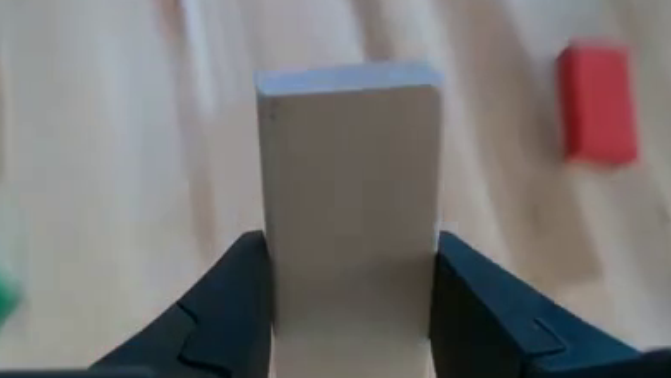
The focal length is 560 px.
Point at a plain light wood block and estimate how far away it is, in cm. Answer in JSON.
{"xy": [349, 177], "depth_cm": 9.2}
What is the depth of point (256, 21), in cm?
29.6
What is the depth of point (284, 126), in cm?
8.9
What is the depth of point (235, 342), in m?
0.068
